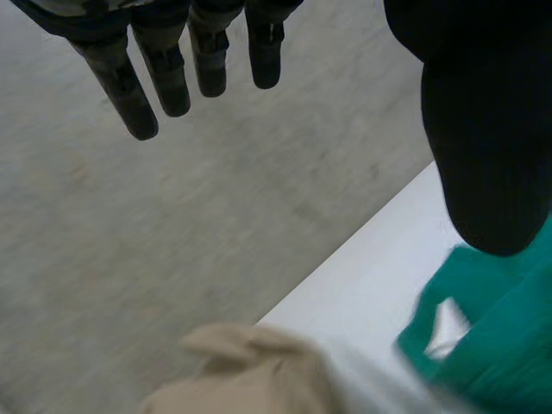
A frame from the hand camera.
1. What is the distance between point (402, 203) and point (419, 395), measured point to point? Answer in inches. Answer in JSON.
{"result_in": 17.3}
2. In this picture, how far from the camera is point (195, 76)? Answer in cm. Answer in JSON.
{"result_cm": 63.9}
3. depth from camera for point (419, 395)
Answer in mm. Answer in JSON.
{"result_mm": 262}
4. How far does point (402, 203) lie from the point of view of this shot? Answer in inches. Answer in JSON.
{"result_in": 25.6}
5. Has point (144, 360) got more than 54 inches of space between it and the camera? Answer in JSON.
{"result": false}
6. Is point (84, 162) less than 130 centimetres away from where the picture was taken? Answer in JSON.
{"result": true}
